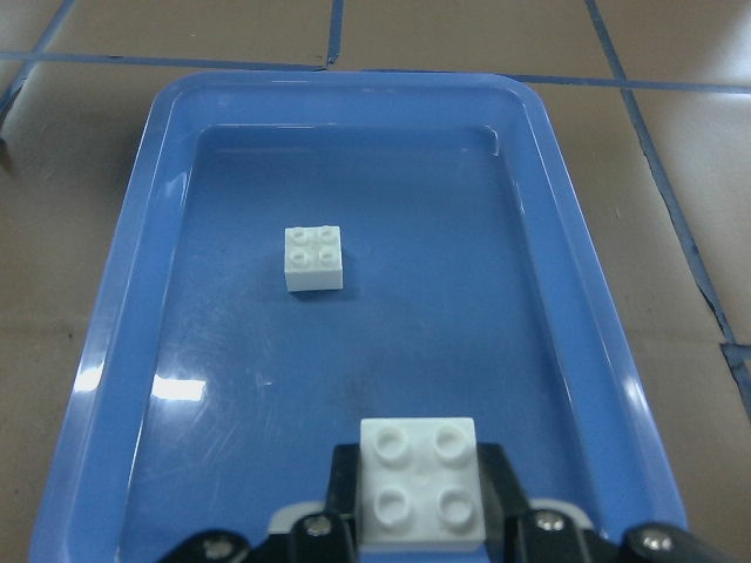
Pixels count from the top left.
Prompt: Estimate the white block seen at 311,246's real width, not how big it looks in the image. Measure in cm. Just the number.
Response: 3.1

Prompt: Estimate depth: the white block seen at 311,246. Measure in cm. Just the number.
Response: 31.3

